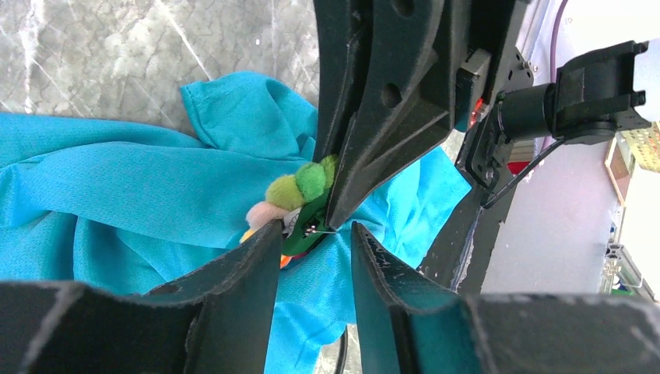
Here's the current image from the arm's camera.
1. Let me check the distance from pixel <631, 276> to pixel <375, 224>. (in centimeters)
79.4 centimetres.
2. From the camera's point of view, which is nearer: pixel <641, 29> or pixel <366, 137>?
Pixel <366, 137>.
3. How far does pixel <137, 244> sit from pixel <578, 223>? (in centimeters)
68.9 centimetres.
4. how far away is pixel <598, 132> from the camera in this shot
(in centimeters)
32.8 centimetres.
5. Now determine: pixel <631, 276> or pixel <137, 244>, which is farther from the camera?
Pixel <631, 276>.
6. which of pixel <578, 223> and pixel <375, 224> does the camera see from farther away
Pixel <578, 223>.
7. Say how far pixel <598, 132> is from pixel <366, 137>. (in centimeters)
31.8 centimetres.
